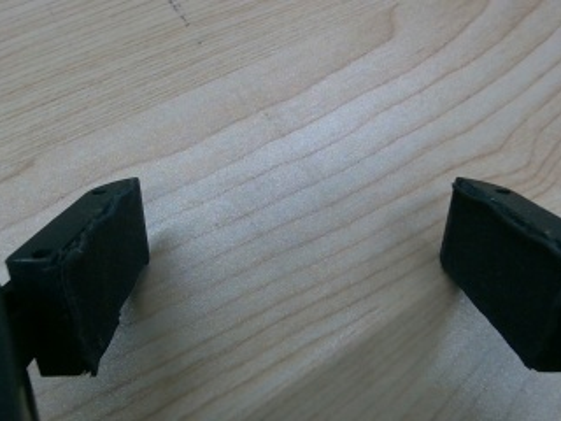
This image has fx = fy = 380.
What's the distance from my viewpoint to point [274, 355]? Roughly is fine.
approximately 4 in
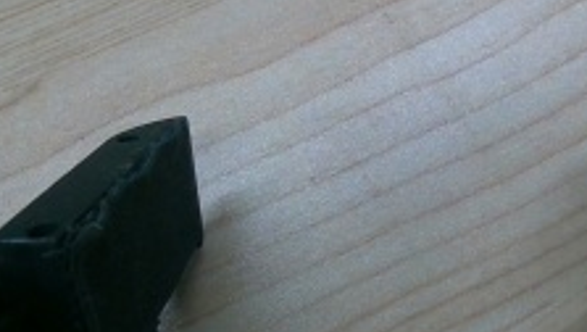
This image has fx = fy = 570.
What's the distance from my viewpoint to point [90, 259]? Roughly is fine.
approximately 3 in
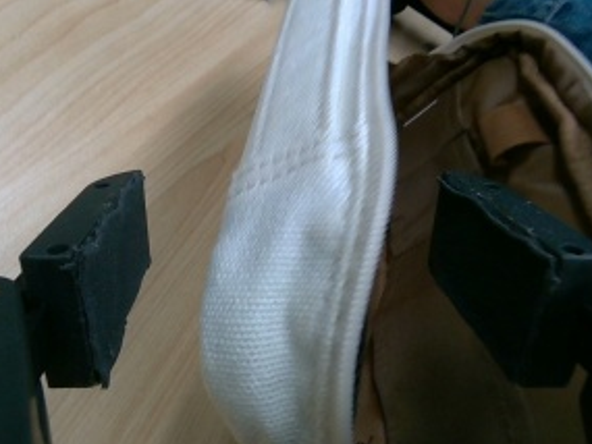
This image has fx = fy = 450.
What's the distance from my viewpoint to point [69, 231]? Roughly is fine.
approximately 3 in
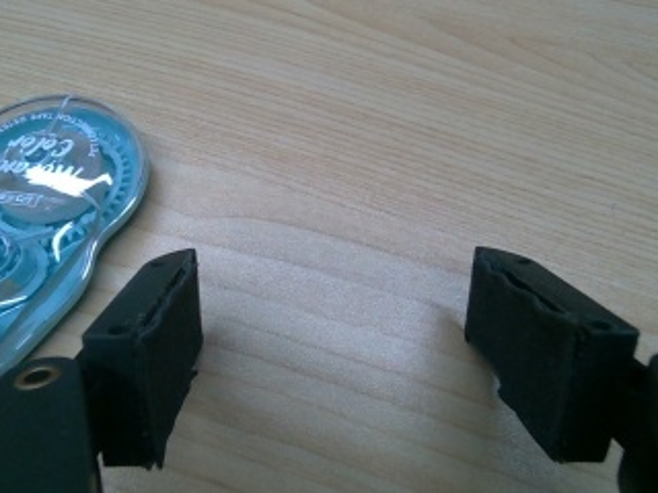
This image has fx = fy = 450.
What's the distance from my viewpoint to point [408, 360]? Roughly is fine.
approximately 4 in
